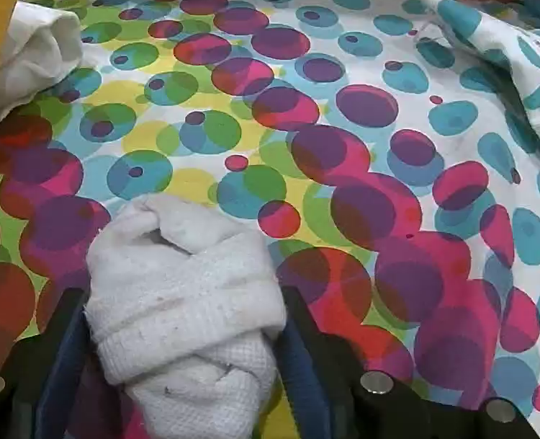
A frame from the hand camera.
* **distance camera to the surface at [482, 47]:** 18.0 cm.
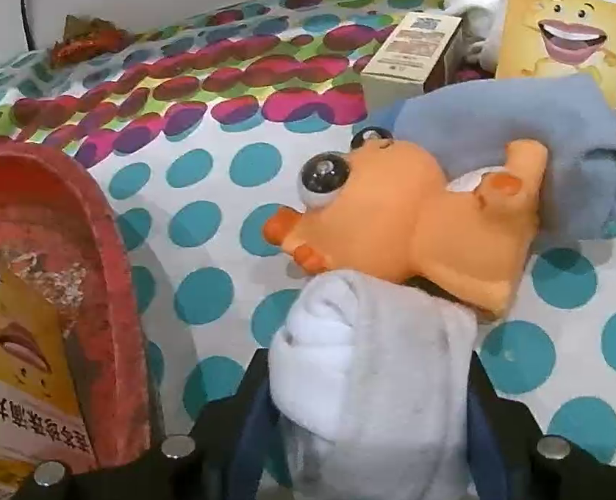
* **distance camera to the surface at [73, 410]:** 13.9 cm.
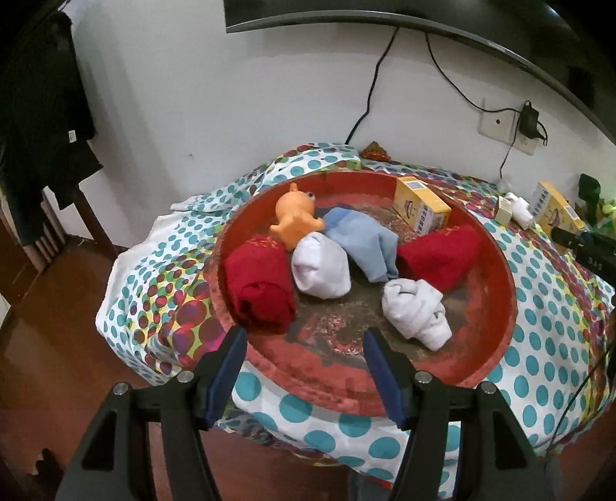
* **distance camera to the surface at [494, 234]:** 28.7 cm.
